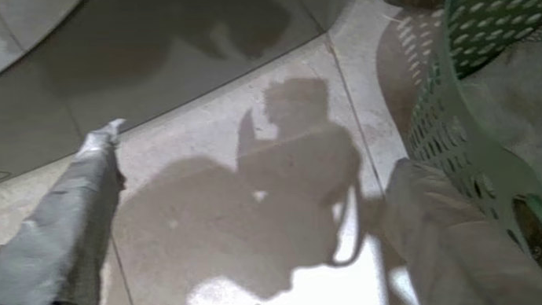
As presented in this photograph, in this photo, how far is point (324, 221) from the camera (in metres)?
0.68

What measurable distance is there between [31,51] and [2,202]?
1.343 ft

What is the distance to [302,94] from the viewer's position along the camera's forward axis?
27.81 inches

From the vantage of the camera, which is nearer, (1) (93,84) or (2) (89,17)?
(2) (89,17)

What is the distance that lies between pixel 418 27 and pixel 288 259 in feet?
1.12

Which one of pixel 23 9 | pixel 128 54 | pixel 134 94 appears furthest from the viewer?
pixel 134 94

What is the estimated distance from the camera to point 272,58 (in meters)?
0.69

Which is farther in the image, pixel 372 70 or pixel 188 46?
pixel 372 70

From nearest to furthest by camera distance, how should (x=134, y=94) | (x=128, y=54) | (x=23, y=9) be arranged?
(x=23, y=9) < (x=128, y=54) < (x=134, y=94)

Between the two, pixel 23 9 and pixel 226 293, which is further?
pixel 226 293

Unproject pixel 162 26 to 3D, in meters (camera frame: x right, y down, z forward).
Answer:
(-0.104, -0.119, 0.484)

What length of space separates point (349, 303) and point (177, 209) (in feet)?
0.85

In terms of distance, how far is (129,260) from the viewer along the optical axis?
694mm

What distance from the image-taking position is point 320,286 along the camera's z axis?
2.201 ft

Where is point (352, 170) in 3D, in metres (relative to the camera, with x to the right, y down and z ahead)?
(0.104, 0.025, 0.688)

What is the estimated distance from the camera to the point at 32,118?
21.02 inches

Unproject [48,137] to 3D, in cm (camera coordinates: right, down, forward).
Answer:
(-27.7, -1.9, 60.8)

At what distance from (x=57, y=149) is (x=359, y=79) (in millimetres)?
417

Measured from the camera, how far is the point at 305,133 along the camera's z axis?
27.54 inches

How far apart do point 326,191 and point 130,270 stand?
294 mm

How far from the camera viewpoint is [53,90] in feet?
1.61

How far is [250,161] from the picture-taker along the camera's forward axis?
2.294 feet

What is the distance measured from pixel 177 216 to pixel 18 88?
0.30 metres
